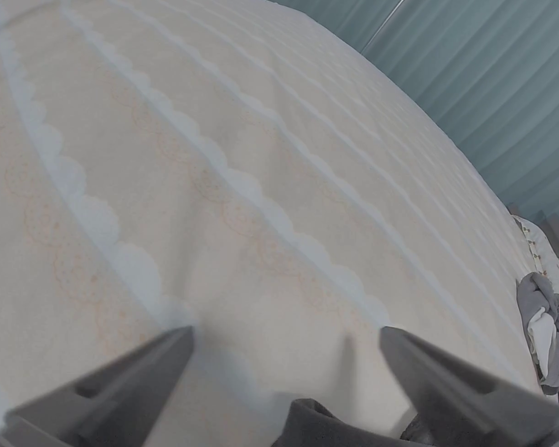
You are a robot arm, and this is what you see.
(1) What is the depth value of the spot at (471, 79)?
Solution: 90.4 centimeters
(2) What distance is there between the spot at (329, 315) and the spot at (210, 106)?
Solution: 16.2 centimeters
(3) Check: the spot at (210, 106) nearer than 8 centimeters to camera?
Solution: No
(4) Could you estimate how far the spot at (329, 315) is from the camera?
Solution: 11.9 centimeters
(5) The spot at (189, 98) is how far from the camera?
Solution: 15.5 centimeters
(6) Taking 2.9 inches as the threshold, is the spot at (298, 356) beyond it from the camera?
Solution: Yes
